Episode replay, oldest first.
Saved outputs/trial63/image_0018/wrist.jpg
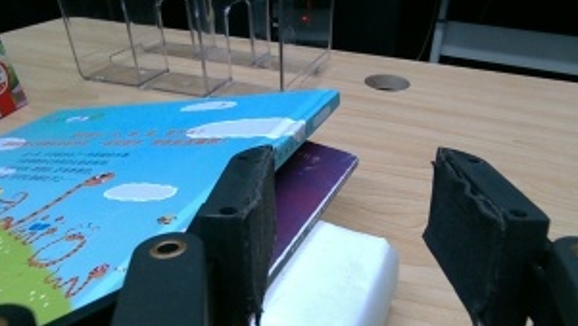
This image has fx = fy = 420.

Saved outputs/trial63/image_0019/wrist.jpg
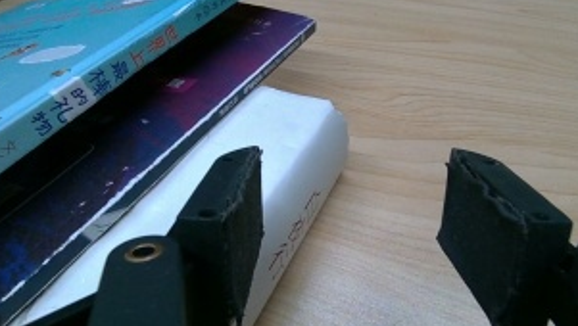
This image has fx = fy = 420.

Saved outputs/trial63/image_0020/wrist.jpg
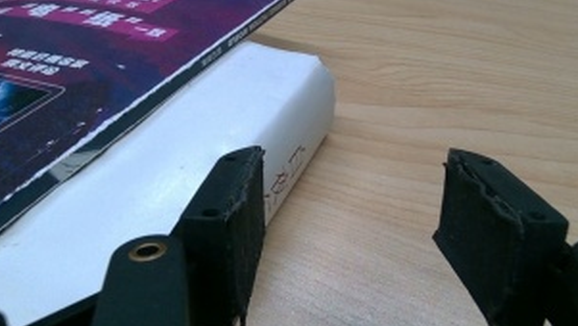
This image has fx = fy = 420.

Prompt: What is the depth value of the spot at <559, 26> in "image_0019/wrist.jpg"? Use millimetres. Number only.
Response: 274

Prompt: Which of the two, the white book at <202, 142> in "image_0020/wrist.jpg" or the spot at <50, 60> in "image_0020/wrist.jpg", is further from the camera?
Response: spot at <50, 60> in "image_0020/wrist.jpg"

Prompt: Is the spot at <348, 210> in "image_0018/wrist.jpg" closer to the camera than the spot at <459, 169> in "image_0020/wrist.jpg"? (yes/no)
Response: no

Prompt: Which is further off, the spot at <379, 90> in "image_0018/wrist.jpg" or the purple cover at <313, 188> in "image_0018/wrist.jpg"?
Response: spot at <379, 90> in "image_0018/wrist.jpg"

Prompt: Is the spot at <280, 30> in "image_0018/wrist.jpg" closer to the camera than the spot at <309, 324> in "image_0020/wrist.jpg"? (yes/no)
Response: no

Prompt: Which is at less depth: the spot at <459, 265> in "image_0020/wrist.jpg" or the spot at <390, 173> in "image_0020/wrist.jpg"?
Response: spot at <459, 265> in "image_0020/wrist.jpg"

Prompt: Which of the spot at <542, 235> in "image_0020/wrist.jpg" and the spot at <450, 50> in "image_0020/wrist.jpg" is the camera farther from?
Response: spot at <450, 50> in "image_0020/wrist.jpg"

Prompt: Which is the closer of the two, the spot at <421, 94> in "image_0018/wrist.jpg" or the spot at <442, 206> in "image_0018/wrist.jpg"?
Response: spot at <442, 206> in "image_0018/wrist.jpg"

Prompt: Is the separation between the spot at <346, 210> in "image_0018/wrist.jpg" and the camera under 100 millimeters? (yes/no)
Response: no

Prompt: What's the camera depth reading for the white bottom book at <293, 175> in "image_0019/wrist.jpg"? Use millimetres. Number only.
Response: 146

